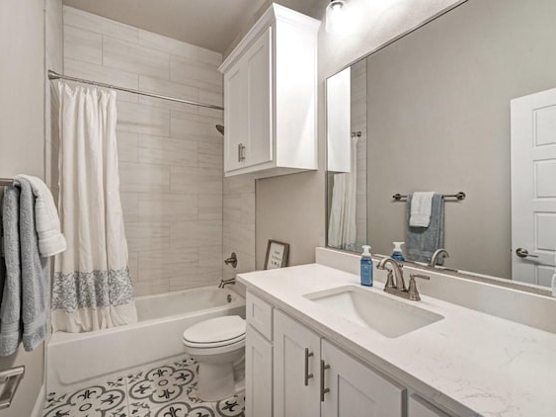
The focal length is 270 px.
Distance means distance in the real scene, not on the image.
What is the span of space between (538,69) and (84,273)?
258 cm

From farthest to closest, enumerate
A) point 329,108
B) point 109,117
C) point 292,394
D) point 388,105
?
point 109,117 → point 329,108 → point 388,105 → point 292,394

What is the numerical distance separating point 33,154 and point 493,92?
2072 millimetres

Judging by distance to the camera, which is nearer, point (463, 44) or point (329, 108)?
point (463, 44)

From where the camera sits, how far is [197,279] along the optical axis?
2.75m

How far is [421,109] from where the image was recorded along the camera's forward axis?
47.1 inches

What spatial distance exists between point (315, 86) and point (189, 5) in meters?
1.36

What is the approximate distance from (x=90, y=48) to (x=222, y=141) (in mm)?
1335

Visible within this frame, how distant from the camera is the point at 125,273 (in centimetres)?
205

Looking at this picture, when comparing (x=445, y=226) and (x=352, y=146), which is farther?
(x=352, y=146)

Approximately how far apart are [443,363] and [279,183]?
5.02ft

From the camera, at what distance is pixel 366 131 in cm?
144

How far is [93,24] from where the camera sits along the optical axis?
7.38 ft

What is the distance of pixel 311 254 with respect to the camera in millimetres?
1745

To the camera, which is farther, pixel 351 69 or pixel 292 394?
pixel 351 69

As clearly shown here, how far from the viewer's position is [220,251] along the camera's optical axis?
2897mm

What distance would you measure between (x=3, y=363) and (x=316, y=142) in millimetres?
1720

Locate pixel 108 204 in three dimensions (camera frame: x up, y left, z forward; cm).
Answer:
(3, 127, 198)

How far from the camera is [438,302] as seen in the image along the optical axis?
1.03 meters

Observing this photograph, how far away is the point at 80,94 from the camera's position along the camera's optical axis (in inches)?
77.4

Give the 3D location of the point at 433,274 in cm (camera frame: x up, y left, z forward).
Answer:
(-26, -61, 109)

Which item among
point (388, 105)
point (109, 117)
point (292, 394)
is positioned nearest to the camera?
point (292, 394)

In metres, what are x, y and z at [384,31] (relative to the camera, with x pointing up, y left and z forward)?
(0.84, -0.50, 1.30)
